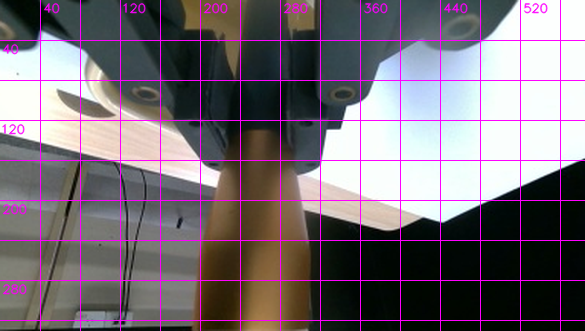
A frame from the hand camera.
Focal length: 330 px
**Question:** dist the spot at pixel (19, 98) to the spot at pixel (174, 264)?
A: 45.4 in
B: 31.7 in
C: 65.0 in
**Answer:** A

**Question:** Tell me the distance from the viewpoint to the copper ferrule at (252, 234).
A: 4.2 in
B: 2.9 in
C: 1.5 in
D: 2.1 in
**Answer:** B

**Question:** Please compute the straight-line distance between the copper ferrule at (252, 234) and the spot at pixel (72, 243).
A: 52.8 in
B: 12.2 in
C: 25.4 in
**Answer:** A

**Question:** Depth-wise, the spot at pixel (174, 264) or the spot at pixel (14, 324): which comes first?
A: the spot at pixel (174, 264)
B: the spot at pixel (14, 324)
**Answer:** B

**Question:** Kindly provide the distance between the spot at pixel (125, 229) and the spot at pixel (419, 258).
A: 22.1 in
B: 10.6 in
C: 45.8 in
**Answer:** C

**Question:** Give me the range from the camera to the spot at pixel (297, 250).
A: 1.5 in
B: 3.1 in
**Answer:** B

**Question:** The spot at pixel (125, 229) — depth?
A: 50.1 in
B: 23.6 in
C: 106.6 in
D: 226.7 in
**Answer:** A

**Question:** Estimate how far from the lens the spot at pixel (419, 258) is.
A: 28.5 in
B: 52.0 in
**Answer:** B

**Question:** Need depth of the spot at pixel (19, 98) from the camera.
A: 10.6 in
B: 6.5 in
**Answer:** A

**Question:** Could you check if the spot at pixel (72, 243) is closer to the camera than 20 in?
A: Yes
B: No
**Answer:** B

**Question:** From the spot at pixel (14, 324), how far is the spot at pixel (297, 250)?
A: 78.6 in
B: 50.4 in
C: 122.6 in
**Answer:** B

